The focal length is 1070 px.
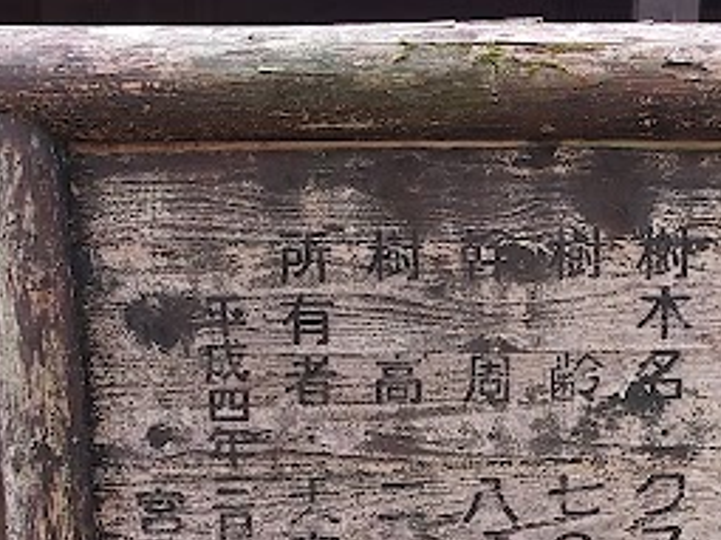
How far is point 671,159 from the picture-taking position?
145cm

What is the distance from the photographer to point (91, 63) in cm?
149

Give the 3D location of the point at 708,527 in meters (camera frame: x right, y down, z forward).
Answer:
(0.51, 0.37, 1.47)

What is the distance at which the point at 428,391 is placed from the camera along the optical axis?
1.51m

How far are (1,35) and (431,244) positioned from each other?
618 millimetres

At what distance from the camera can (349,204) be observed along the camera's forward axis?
1.51 metres

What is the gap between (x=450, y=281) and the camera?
4.91ft

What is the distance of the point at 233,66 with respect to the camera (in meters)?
1.45

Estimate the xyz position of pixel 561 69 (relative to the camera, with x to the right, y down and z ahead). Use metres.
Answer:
(0.26, -0.26, 1.38)

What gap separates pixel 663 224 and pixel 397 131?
1.27 feet

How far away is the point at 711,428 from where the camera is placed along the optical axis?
1.46 meters

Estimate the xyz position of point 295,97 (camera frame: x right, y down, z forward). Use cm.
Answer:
(-8, -22, 144)

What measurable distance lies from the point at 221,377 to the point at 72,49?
0.47 meters

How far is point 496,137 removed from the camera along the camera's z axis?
146cm

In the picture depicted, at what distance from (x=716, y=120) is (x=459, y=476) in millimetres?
609

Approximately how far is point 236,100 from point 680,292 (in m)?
0.65

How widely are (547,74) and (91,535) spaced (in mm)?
897

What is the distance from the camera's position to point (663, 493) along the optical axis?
1.48 meters
